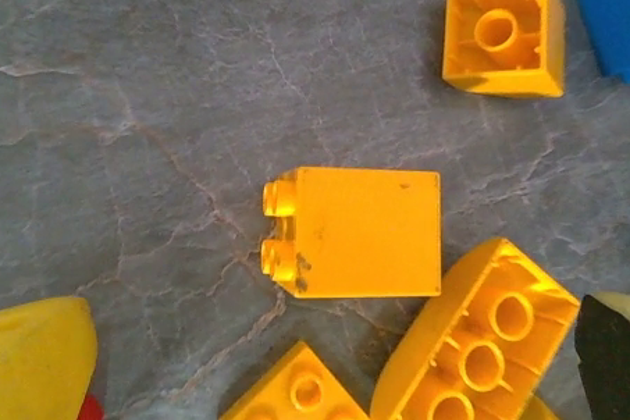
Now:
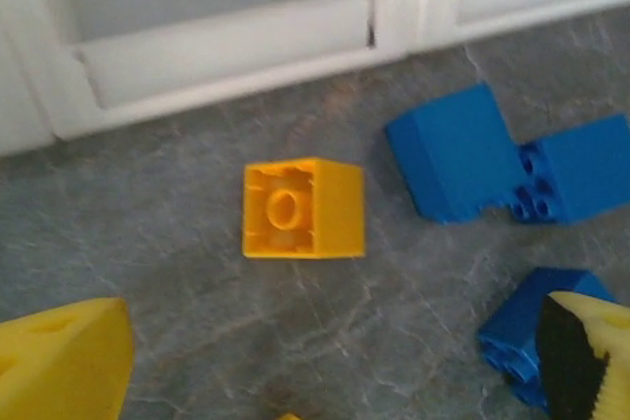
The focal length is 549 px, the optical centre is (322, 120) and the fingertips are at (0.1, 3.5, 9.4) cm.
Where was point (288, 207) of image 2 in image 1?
[501, 30]
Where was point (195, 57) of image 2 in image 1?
out of view
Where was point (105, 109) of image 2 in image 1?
out of view
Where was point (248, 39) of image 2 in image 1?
out of view
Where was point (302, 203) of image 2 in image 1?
[521, 24]
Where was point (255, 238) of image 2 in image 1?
[455, 61]
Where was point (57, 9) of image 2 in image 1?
out of view
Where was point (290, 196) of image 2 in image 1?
[506, 18]
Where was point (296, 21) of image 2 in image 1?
out of view
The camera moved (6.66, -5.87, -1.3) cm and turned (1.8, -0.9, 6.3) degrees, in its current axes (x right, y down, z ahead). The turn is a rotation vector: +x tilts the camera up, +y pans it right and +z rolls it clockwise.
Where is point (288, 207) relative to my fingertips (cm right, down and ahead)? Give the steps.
Same point in image 1: (501, 30)
Lens distortion: small
With the camera's turn undone = (501, 30) rotated by (-1.8, 0.9, -6.3) degrees = (500, 28)
Shift in x = 500 − 288 = 212 px
Pixels from centre = 500 − 322 = 178 px
Depth = (focal length × move right − pixels from centre × move ahead) ÷ shift = (549 × 6.66 − 178 × (-1.3)) ÷ 212 = (3656.34 − (-231.4)) ÷ 212 = 3887.74 ÷ 212 = 18.3 cm
Right of the camera = (x − centre x) × depth ÷ focal length = (288 − 322) × 18.3 ÷ 549 = -1.1 cm
Down from the camera = (y − centre y) × depth ÷ focal length = (207 − 120) × 18.3 ÷ 549 = 2.9 cm
Offset = (right, down, depth) − fingertips = (-1.1, 2.9, 18.3) − (0.1, 3.5, 9.4) = (-1.2, -0.6, 8.9) cm
Between the fingers? no
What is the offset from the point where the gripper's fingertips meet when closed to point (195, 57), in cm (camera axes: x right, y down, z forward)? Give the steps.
Same point in image 1: out of view, so can't triangulate
Depth by eye ≈ 16.6 cm
Right of the camera = (x − centre x) × depth ÷ focal length = (195 − 322) × 16.6 ÷ 549 = -3.8 cm
Down from the camera = (y − centre y) × depth ÷ focal length = (57 − 120) × 16.6 ÷ 549 = -1.9 cm
Offset = (right, down, depth) − fingertips = (-3.8, -1.9, 16.6) − (0.1, 3.5, 9.4) = (-3.9, -5.4, 7.2) cm
Between the fingers? no
